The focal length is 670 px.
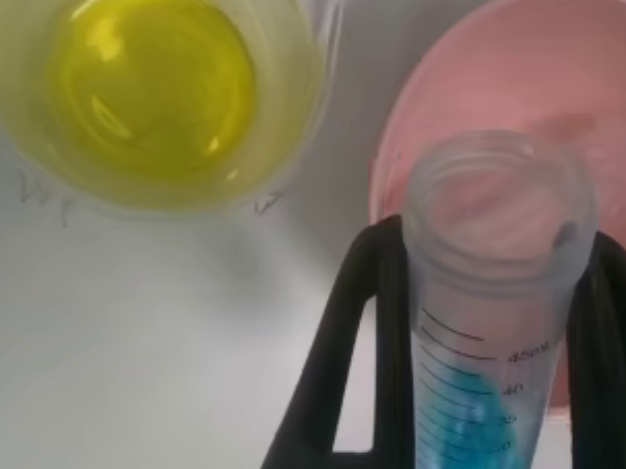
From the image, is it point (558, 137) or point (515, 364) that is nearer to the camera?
point (515, 364)

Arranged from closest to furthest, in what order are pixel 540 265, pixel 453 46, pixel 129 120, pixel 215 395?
pixel 540 265 < pixel 453 46 < pixel 129 120 < pixel 215 395

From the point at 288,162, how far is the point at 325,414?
0.635 feet

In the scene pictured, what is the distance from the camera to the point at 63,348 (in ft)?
0.86

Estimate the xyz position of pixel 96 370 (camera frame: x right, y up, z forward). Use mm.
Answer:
(-79, -51, 265)

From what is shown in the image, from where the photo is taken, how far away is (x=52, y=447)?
0.27m

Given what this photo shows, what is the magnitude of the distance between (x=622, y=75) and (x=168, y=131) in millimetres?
174

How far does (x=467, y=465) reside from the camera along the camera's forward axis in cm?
13.1

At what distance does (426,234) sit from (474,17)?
12.1 centimetres

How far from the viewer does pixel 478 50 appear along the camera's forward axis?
23.3 centimetres

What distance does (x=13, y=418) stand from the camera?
0.26 metres

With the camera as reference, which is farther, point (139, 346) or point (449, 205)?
point (139, 346)

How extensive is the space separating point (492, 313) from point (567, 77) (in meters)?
0.19

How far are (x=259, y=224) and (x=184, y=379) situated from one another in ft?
0.22

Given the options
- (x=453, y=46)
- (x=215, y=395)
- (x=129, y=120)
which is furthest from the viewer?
(x=215, y=395)

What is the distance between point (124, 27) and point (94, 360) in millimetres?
121

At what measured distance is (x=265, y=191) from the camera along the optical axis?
0.890 feet

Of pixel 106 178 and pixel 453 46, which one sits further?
pixel 106 178

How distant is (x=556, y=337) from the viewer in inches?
4.41

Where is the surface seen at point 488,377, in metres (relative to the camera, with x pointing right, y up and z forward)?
(0.031, -0.025, 0.115)

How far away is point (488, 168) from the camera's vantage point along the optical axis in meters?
0.11

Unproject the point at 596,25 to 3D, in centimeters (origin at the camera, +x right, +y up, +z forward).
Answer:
(10.1, 7.5, 23.0)

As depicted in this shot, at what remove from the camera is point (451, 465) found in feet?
0.44
